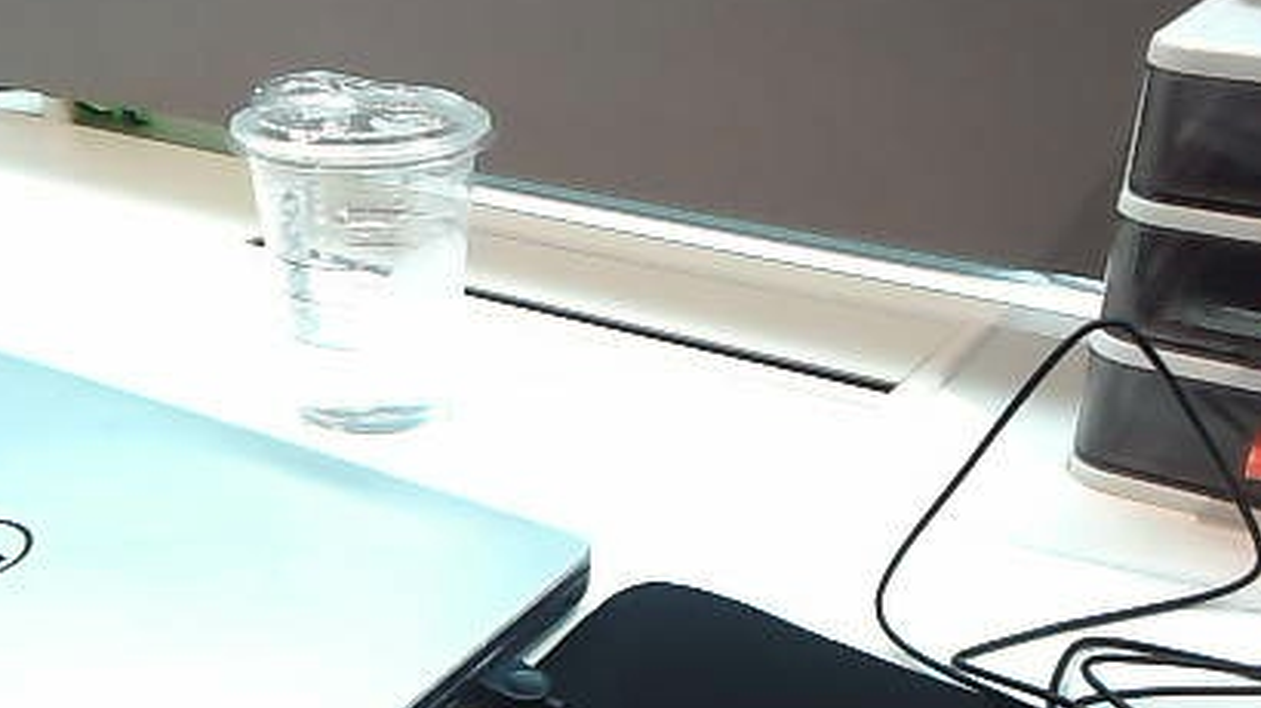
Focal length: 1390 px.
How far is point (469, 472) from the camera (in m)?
0.522
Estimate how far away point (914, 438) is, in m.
0.544
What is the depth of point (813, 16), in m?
0.672
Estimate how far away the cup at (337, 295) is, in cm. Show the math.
Actual span ≈ 13.2 cm
Opposite edges: (319, 425), (367, 80)
Span in pixels = √((367 - 319)² + (425 - 80)²) = 348 px
Distance from the camera = focal length × actual span / span in pixels = 1390 × 13.2 / 348 = 52.7 cm
